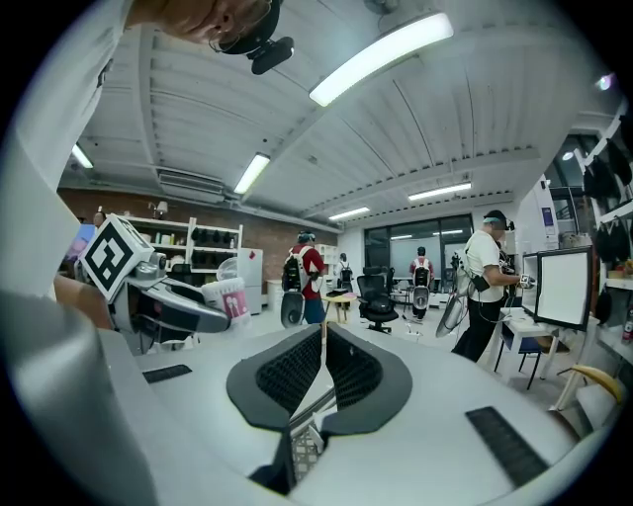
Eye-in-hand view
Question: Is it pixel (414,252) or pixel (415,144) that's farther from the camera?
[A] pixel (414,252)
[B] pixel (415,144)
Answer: [A] pixel (414,252)

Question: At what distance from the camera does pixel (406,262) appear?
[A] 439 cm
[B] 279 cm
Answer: [A] 439 cm

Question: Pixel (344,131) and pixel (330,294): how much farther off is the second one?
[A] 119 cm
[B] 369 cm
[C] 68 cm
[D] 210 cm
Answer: [C] 68 cm

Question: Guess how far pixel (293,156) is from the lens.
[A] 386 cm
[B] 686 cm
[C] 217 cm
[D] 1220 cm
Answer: [C] 217 cm

